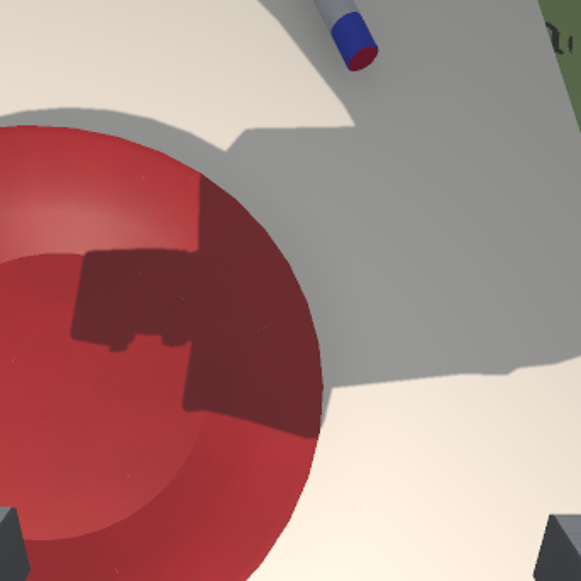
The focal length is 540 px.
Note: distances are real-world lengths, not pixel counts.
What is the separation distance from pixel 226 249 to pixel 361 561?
0.377ft

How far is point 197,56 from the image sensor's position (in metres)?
0.23

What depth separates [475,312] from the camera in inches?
8.43

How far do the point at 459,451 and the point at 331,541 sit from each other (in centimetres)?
5.9

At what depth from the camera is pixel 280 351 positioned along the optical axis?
6.93 inches

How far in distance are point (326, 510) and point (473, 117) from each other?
0.18 metres

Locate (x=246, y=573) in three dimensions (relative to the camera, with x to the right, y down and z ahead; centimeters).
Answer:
(-1.3, 8.1, 14.5)

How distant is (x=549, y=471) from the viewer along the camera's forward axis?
196mm

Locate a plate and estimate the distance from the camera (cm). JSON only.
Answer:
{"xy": [66, 385], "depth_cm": 17.2}

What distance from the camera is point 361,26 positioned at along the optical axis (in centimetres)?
23.4

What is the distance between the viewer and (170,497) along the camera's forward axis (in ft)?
0.54

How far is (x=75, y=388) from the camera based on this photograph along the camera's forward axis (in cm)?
17.2

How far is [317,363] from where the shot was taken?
0.17m

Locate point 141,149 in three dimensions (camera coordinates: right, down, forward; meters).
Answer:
(-0.049, -0.045, 0.186)

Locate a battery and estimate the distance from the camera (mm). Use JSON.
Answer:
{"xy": [337, 9], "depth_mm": 236}
